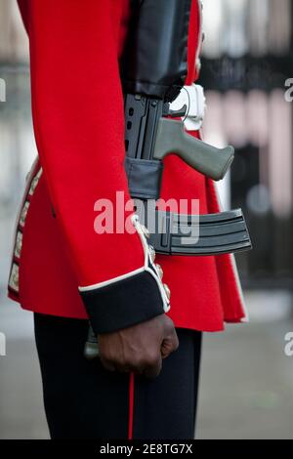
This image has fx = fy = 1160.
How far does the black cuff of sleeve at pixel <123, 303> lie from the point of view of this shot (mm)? 1639 mm
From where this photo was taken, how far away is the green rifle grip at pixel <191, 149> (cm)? 178 cm
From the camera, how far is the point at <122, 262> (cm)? 164 cm
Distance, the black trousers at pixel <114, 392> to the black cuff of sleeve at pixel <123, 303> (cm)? 16 cm
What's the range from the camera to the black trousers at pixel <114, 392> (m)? 1.72 m
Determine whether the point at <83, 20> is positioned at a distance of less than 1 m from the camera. no
